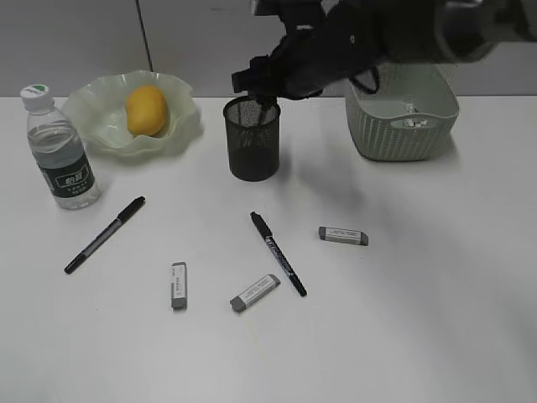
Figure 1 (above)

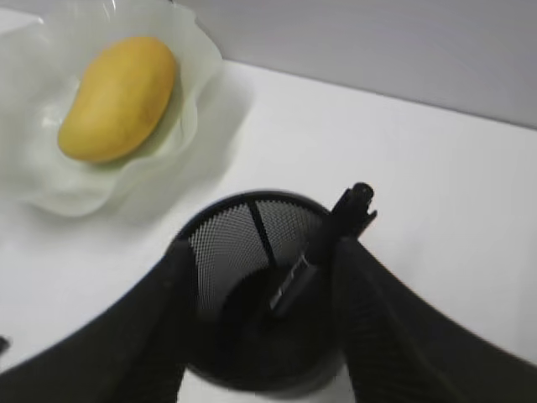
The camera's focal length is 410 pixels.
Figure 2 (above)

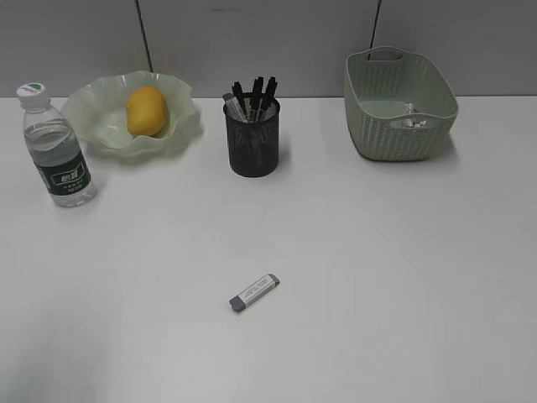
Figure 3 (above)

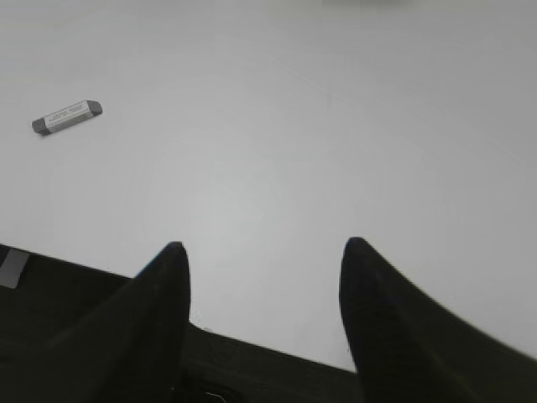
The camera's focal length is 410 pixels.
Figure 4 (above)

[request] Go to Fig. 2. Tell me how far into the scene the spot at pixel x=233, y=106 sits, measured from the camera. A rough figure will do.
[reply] around 337 millimetres
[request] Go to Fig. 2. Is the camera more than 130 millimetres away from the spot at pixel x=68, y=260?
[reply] yes
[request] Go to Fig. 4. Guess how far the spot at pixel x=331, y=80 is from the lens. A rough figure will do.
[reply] around 421 millimetres
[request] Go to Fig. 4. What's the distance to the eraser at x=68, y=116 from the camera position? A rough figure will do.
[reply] around 414 millimetres
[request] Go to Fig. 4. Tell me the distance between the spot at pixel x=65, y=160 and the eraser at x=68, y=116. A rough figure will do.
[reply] around 46 millimetres
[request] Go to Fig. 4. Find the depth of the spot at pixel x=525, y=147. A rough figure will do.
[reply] around 374 millimetres
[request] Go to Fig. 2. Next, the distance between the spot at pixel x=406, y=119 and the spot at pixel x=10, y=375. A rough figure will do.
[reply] around 292 millimetres
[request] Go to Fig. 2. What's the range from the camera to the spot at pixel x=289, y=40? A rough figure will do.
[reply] around 328 millimetres
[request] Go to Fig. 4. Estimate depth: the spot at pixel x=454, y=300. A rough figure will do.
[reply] around 325 millimetres
